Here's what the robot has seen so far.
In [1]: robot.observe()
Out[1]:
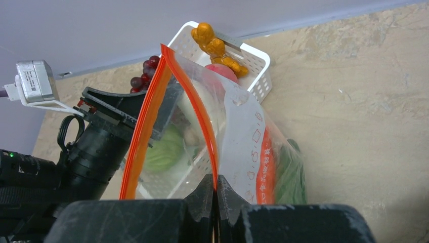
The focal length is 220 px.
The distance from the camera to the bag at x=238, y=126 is 16.1 cm.
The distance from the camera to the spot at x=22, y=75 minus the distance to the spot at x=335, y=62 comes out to -16.3 cm.
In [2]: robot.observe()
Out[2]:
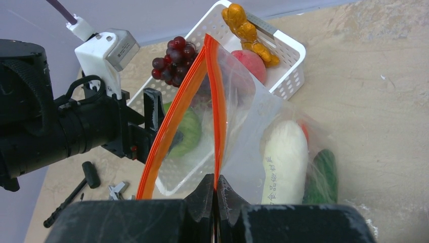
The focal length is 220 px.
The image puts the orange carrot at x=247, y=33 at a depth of 34.3 cm.
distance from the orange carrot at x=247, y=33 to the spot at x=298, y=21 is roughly 12.8 cm
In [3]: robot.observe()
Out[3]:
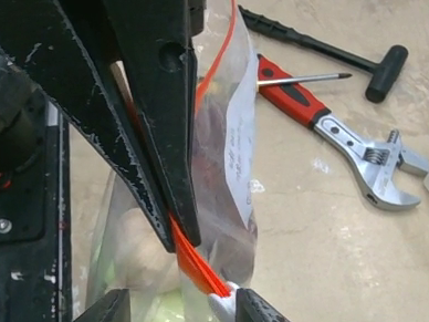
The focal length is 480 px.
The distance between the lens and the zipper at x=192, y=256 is 16.7 cm.
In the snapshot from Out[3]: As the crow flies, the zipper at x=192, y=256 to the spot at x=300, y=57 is 43.1 cm.
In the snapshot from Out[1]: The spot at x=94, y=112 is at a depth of 23.3 cm.
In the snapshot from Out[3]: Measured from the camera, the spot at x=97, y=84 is 13.2 cm away.
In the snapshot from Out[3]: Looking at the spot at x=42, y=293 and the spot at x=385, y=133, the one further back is the spot at x=385, y=133.
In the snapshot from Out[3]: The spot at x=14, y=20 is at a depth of 10.9 cm.
